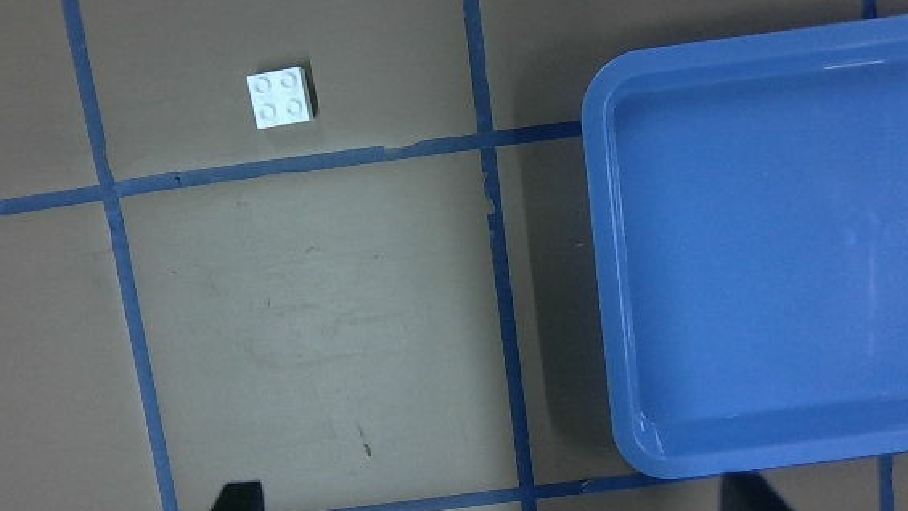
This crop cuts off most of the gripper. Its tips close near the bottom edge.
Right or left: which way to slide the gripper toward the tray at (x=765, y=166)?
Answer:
right
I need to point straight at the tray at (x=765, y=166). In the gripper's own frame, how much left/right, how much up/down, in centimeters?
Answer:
right: 19.5 centimeters / up: 6.0 centimeters
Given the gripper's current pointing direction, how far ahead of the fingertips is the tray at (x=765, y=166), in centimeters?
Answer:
about 31.5 centimeters
